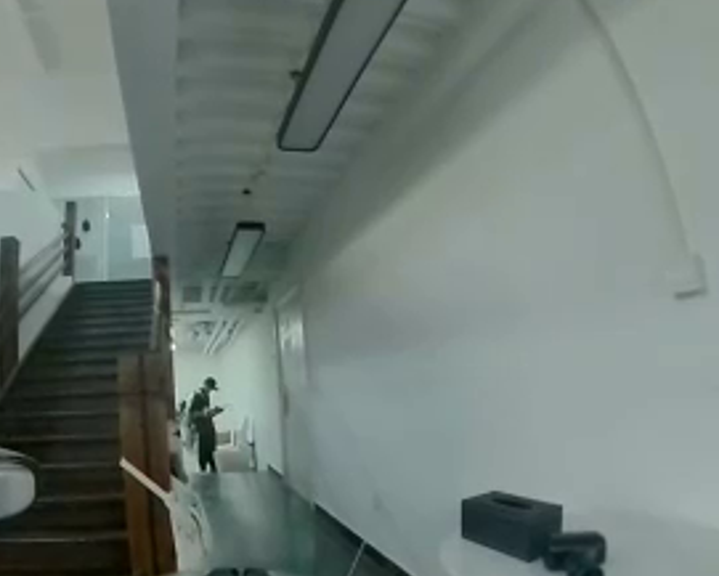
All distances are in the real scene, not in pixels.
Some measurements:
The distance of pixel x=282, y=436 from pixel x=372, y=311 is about 2.63 meters.
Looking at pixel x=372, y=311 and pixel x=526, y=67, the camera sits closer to pixel x=526, y=67.
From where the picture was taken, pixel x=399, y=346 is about 2.17 meters away.
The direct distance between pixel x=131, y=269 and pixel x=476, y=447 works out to 5.08 meters.
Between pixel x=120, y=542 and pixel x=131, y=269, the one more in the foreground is pixel x=120, y=542.
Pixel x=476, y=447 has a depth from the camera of 1.57 meters.
